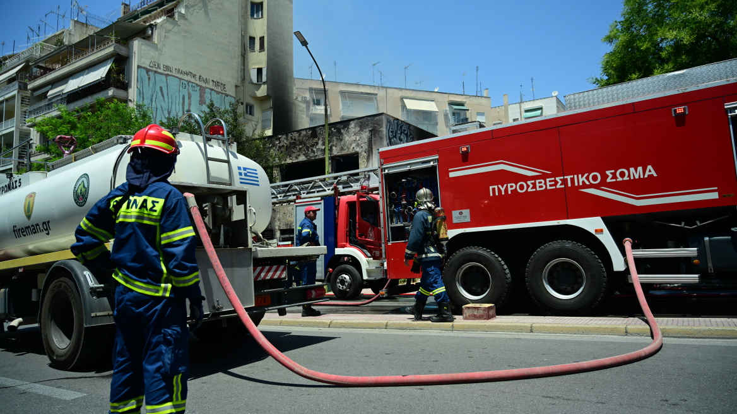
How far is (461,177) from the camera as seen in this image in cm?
862

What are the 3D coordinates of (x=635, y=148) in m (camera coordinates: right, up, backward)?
(3.72, 0.81, -7.23)

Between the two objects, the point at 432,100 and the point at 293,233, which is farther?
the point at 432,100

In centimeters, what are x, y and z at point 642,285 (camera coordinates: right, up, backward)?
(453, -130, -855)

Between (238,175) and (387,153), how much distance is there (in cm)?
359

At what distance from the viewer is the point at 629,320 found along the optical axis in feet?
22.2

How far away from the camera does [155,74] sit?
33.7 m

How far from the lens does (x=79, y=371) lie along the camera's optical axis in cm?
536

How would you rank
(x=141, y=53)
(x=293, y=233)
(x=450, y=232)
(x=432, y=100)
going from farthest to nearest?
(x=432, y=100), (x=141, y=53), (x=293, y=233), (x=450, y=232)

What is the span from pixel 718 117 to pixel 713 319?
8.51 ft

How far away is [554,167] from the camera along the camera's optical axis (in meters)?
7.81

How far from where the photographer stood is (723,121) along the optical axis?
6.63 m

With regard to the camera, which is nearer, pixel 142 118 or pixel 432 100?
pixel 142 118

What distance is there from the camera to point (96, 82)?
33.2 metres

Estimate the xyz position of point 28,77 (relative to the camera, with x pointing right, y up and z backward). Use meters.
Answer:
(-27.42, 10.46, -41.81)

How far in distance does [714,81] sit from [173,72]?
1332 inches

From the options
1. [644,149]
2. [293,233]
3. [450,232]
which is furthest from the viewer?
[293,233]

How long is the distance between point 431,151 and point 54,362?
6222 millimetres

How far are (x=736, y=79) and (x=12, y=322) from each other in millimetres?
9525

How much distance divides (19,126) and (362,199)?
39334 millimetres

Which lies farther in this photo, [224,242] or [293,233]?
[293,233]

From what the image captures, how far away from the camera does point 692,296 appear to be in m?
9.19

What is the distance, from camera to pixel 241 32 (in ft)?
132
